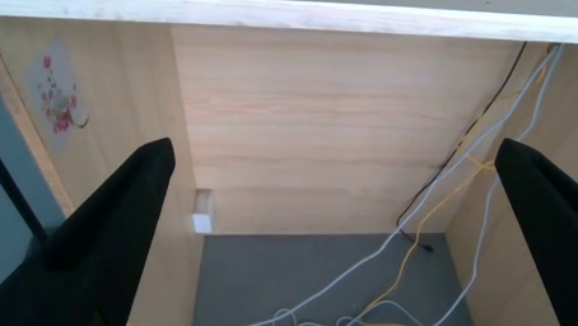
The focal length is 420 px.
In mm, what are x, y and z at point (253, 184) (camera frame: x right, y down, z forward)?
(-84, 54, 1062)

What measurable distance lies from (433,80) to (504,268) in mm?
463

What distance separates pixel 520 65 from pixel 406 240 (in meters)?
0.578

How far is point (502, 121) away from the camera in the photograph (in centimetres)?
92.1

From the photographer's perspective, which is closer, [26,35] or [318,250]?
[26,35]

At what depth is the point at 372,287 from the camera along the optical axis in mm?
1122

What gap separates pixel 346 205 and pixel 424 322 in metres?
0.357

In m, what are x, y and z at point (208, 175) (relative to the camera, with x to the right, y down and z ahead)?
(-0.190, 0.031, 1.030)

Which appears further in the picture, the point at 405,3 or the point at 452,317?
the point at 452,317

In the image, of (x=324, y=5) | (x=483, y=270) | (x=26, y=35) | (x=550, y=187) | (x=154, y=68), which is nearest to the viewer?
(x=550, y=187)

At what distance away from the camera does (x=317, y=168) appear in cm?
103.1

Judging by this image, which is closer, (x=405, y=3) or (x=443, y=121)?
(x=405, y=3)

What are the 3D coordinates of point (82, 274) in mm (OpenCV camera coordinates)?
(-40, 22, 84)

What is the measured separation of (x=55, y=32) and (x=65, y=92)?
4.8 cm

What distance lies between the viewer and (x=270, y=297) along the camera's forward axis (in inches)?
43.15

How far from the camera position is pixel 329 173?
1.048 meters

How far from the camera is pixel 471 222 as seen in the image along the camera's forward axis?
1.089 meters

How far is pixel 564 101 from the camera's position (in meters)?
0.772

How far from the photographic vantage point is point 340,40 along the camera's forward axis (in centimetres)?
79.3

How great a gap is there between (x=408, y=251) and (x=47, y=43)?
3.478 ft

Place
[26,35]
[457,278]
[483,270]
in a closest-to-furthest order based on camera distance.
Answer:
[26,35], [483,270], [457,278]

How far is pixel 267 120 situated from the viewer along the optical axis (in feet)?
3.011

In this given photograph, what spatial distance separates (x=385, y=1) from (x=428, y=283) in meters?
1.041
